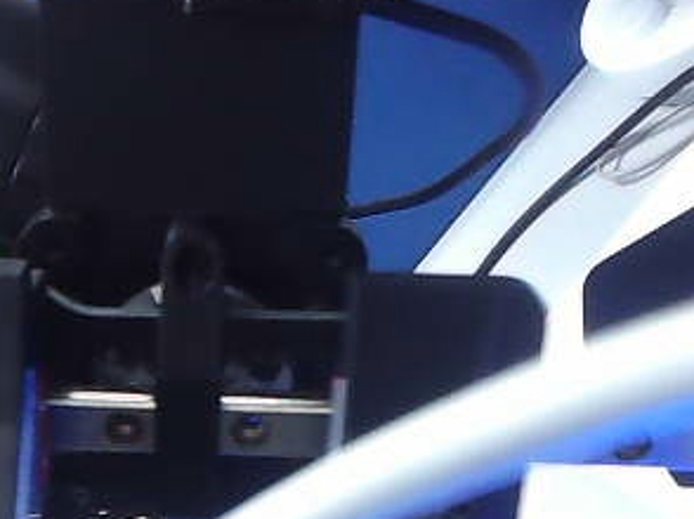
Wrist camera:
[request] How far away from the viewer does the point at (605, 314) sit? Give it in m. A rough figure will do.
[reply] It's roughly 0.58 metres from the lens.
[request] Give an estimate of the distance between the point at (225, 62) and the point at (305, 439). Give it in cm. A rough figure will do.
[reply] Roughly 6 centimetres.
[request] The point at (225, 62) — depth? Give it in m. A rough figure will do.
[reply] That's 0.15 metres.
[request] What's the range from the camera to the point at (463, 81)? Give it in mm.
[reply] Its depth is about 872 millimetres.
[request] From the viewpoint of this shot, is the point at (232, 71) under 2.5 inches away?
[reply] No.
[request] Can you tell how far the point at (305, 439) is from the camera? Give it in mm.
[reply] About 166 millimetres from the camera.
